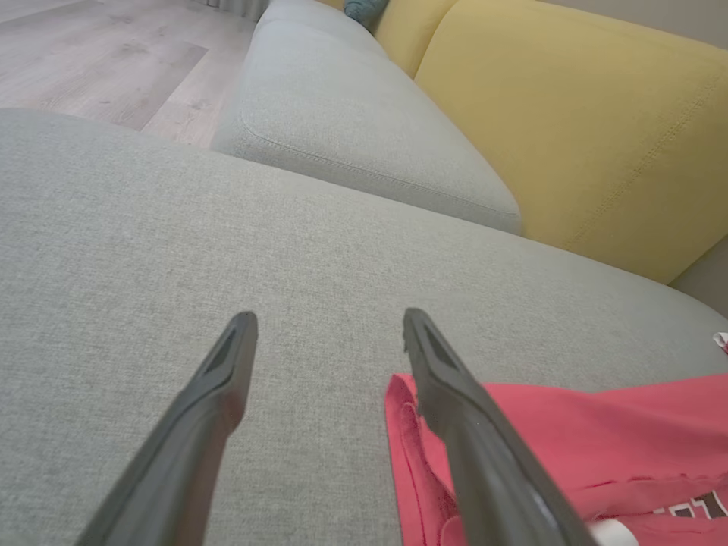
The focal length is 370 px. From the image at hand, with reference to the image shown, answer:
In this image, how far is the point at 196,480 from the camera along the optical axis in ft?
0.20

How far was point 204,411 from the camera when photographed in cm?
6.8

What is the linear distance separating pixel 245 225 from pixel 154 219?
64mm

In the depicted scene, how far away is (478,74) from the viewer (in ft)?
3.53

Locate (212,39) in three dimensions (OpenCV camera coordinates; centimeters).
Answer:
(-91.7, -142.2, 219.5)

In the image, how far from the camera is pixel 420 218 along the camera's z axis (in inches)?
16.72

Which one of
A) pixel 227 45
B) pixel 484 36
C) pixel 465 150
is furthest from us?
pixel 227 45

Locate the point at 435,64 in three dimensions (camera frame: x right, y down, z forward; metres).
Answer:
(0.250, -0.733, 1.349)

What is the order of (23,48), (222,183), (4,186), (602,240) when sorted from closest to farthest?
(4,186) < (222,183) < (602,240) < (23,48)

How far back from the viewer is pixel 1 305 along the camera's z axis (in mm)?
161

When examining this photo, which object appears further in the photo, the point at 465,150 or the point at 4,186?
the point at 465,150

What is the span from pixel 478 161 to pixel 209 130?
3.068ft

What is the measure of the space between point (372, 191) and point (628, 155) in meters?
0.41

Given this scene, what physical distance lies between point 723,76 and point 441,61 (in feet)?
2.99

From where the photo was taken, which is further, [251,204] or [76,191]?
[251,204]

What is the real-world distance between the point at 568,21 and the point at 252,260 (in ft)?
3.15

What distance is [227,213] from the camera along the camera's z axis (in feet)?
0.93

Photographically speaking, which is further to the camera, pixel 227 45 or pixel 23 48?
pixel 227 45

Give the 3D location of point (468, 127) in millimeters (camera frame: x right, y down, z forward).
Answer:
(282, -396, 1053)

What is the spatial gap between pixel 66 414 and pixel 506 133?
958 millimetres

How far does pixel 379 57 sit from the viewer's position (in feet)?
4.50

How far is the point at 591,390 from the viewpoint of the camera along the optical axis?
0.923ft

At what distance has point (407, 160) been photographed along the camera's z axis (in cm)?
63.3
